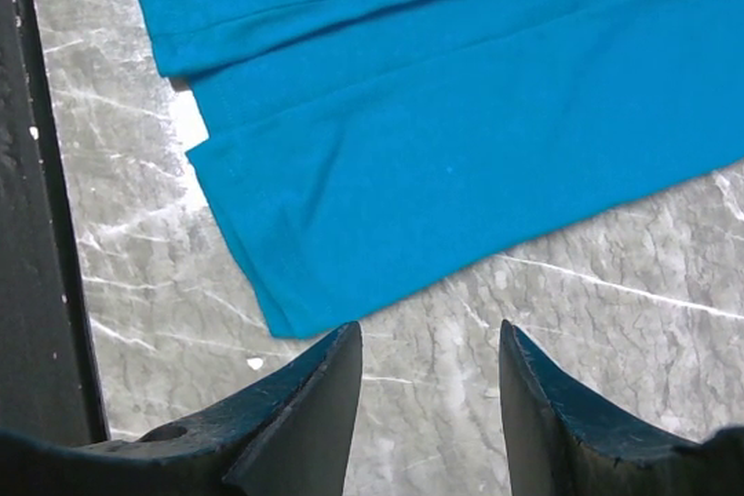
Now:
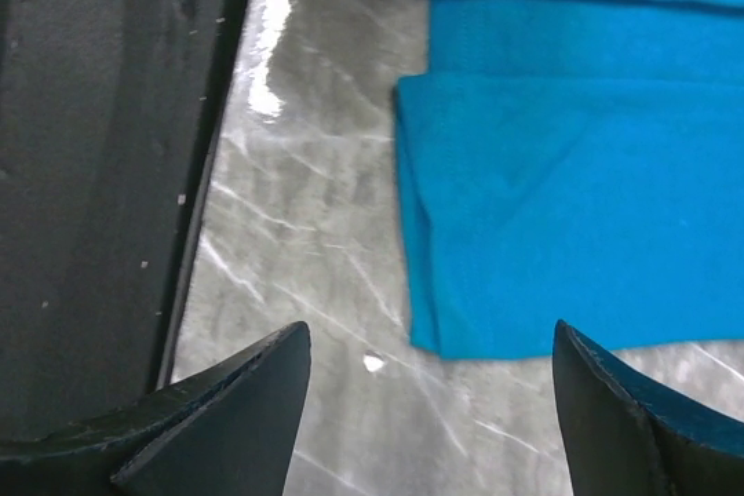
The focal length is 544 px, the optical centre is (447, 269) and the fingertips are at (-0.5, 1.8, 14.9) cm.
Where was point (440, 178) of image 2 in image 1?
[245, 210]
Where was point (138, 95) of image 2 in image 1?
[1, 236]
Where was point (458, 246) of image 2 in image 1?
[276, 255]
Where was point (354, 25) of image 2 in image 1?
[141, 125]
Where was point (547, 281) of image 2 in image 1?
[359, 253]
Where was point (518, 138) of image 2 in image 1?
[292, 158]
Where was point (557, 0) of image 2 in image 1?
[285, 47]
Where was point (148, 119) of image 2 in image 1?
[16, 250]
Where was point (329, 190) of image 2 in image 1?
[171, 250]
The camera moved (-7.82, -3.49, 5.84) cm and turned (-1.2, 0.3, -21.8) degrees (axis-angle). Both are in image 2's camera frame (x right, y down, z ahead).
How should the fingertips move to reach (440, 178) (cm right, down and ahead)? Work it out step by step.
Match in image 1: (245, 210)
Lens distortion: small
Corrected for the turn = (245, 210) rotated by (1.2, -0.3, 21.8) degrees = (280, 127)
Disparity in x = 280 - 440 = -160 px
Pixels from centre = 280 - 447 = -167 px
Depth = (focal length * move right - pixels from centre * move ahead) / disparity = (544 * (-7.82) - (-167) * 5.84) / (-160) = (-4254.08 - (-975.28)) / (-160) = -3278.8 / (-160) = 20.5 cm
Right of the camera = (x - centre x) * depth / focal length = (440 - 447) * 20.5 / 544 = -0.3 cm
Down from the camera = (y - centre y) * depth / focal length = (178 - 269) * 20.5 / 544 = -3.4 cm
From the fingertips = (right, down, depth) - fingertips = (-0.3, -3.4, 20.5) - (-0.5, 1.8, 14.9) = (0.2, -5.2, 5.6) cm
Between the fingers? no
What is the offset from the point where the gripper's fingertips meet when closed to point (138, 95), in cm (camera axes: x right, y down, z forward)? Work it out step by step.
Match in image 1: (1, 236)
Lens distortion: small
Corrected for the turn = (1, 236) rotated by (1.2, -0.3, 21.8) degrees = (41, 59)
Disparity in x = 41 - 138 = -97 px
Pixels from centre = 41 - 447 = -406 px
Depth = (focal length * move right - pixels from centre * move ahead) / disparity = (544 * (-7.82) - (-406) * 5.84) / (-97) = (-4254.08 - (-2371.04)) / (-97) = -1883.04 / (-97) = 19.4 cm
Right of the camera: about -11.2 cm
Down from the camera: about -6.3 cm
From the fingertips = (right, down, depth) - fingertips = (-11.2, -6.3, 19.4) - (-0.5, 1.8, 14.9) = (-10.7, -8.1, 4.5) cm
Between the fingers? no
